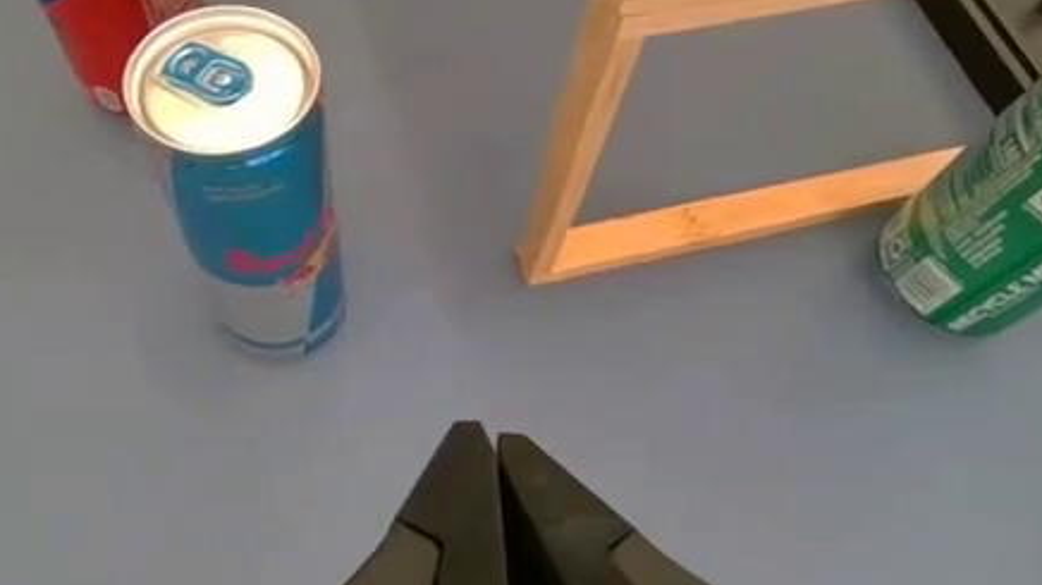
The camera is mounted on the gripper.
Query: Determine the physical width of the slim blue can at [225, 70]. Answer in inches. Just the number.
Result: 1.7
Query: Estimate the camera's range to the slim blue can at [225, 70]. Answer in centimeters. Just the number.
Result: 20.8
